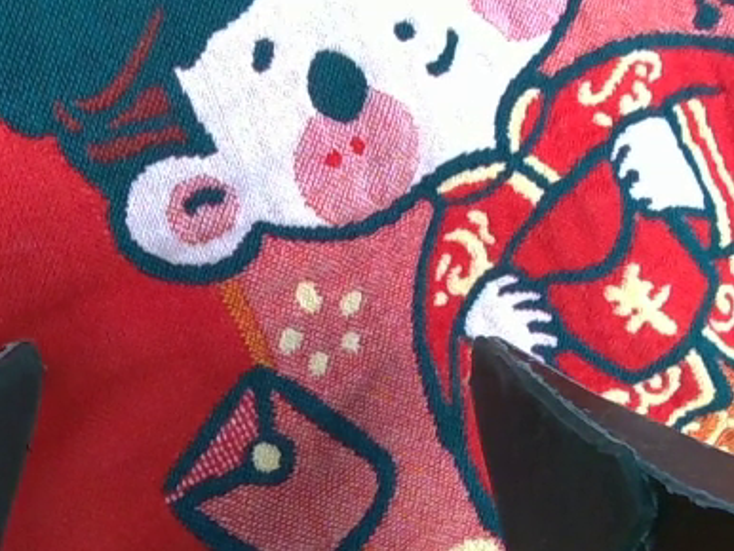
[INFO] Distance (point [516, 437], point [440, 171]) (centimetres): 7.7
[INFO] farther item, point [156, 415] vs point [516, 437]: point [156, 415]
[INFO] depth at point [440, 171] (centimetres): 18.1
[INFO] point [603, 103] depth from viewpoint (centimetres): 19.5
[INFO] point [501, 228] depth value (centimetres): 18.8
